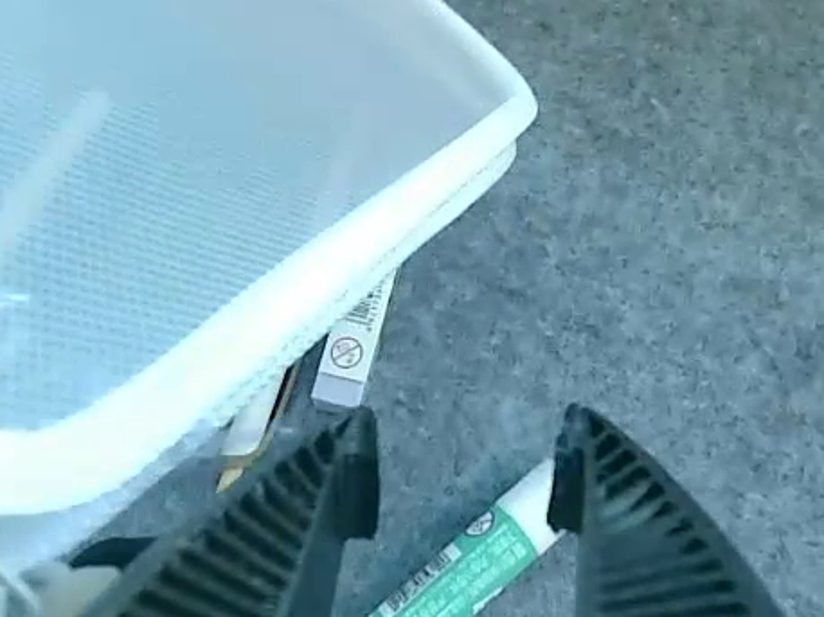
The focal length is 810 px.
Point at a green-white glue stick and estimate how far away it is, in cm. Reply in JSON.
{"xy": [445, 599], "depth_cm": 23.0}
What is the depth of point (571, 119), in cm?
30.6
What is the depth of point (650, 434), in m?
0.267
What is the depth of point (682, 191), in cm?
29.8
